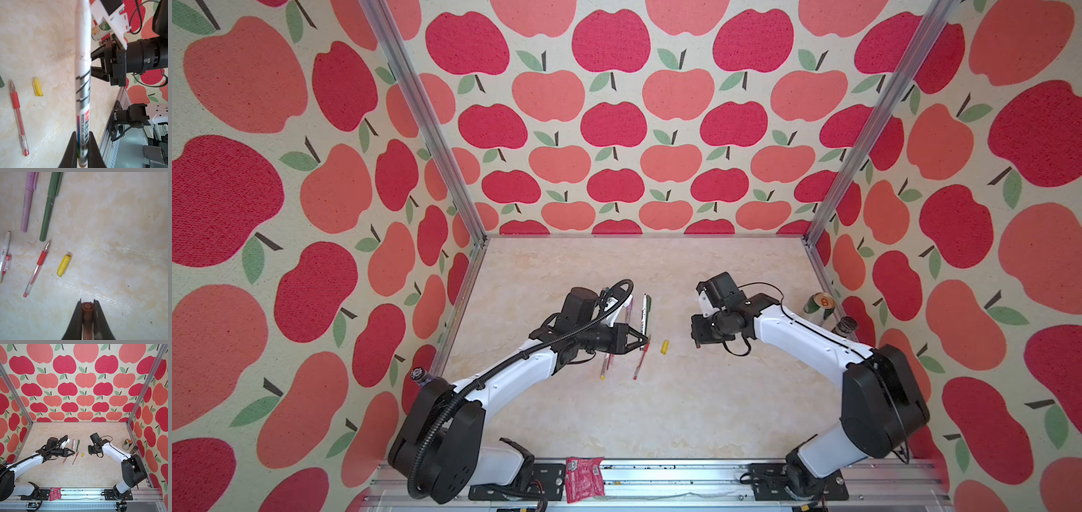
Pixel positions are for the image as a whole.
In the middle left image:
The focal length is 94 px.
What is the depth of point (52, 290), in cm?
20.0
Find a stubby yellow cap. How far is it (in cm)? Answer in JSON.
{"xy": [63, 265], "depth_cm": 17.7}
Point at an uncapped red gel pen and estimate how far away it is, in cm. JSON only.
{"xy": [36, 267], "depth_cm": 20.1}
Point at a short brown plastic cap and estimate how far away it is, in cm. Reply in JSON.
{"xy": [87, 308], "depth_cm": 7.7}
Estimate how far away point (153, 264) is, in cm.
14.8
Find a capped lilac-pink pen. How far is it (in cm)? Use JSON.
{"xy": [26, 205], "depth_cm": 19.0}
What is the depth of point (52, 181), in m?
0.168
